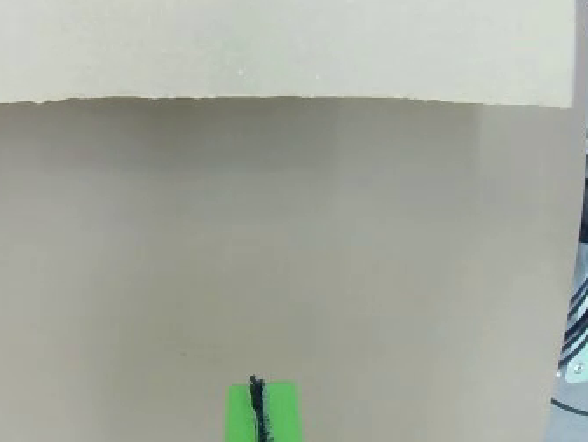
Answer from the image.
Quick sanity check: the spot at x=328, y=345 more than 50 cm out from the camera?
no

